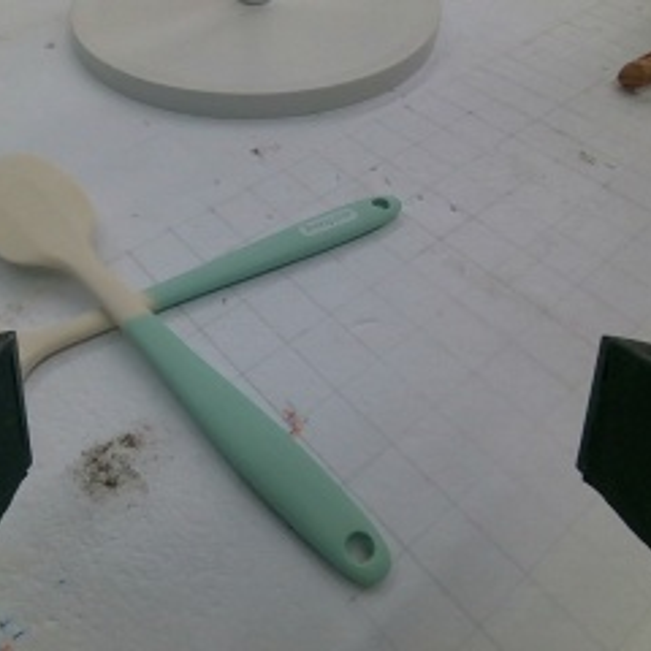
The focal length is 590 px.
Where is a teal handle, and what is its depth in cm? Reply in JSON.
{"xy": [275, 465], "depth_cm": 16.2}
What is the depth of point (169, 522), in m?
0.16
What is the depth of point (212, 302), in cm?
20.9
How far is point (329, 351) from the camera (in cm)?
19.5
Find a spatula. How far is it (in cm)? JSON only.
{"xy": [23, 199], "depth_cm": 22.1}
